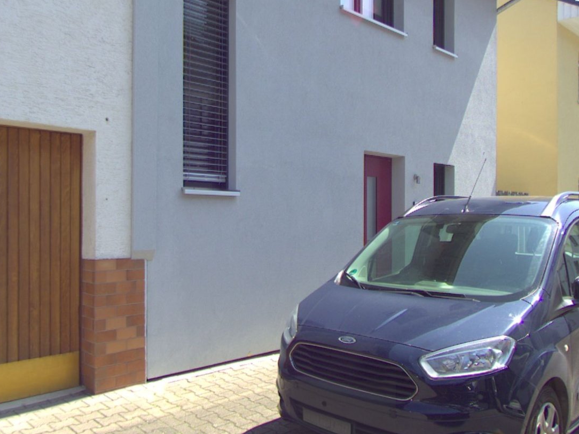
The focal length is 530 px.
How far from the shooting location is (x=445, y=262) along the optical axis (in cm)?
496

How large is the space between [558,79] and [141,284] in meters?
10.8

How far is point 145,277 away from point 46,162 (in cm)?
130

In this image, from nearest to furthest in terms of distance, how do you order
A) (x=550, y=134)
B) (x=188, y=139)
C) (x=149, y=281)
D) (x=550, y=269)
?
(x=550, y=269)
(x=149, y=281)
(x=188, y=139)
(x=550, y=134)

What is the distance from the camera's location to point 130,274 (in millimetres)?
4584

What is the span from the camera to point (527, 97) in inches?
493

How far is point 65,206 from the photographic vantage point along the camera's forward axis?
176 inches

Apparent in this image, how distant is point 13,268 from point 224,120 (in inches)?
102

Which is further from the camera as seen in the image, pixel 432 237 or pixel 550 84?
pixel 550 84

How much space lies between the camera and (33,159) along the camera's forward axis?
4.24m

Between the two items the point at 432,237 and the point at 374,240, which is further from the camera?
the point at 432,237

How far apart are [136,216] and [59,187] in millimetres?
707

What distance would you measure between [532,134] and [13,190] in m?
11.4

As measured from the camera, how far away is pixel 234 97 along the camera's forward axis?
5.60m

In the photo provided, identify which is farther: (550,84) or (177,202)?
(550,84)

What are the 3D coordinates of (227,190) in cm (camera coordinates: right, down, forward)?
(-64, -26, 537)

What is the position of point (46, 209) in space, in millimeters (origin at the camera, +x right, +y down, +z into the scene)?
(-2088, -62, 4336)

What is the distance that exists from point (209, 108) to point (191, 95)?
2.59 feet

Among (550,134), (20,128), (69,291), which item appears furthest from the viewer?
(550,134)

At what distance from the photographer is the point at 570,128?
12.5 meters

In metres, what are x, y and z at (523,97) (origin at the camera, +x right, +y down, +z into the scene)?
(5.16, -2.56, 12.56)

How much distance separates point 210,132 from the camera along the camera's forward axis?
5.69m

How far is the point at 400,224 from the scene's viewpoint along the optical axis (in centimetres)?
473
